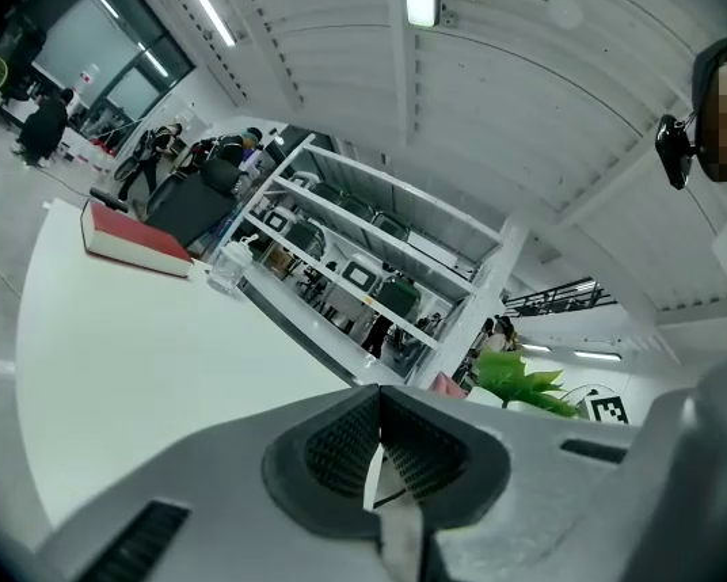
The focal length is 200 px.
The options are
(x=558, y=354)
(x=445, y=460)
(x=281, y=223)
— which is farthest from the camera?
(x=558, y=354)

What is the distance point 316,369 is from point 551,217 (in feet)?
8.130

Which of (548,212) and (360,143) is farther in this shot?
(360,143)

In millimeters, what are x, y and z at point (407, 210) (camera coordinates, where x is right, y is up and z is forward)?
(373, 686, 1646)

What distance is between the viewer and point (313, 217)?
6.812ft

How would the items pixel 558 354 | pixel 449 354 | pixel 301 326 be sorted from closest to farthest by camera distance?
1. pixel 301 326
2. pixel 449 354
3. pixel 558 354

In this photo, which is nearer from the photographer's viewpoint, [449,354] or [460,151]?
[449,354]

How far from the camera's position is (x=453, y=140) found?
170.4 cm

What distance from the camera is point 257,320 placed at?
0.549 meters

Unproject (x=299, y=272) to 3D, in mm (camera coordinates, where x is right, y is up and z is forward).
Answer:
(-1791, 524, 5541)

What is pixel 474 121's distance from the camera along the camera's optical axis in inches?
53.88

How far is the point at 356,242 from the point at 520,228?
1603 mm

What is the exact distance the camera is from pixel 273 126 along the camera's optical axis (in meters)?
3.771

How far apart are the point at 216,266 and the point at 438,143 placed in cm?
240.0

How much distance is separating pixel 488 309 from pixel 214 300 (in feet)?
5.693

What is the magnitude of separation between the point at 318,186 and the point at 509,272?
180.9 centimetres

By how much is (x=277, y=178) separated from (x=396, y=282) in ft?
4.433

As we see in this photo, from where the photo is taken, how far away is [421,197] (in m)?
1.316

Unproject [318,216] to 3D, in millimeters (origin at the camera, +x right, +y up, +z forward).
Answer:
(-444, 722, 1891)

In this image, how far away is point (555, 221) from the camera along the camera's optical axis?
1.521 m

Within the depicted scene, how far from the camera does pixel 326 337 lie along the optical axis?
1.443m

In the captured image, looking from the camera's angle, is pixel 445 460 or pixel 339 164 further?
pixel 339 164

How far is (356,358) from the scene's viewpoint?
142.6 centimetres
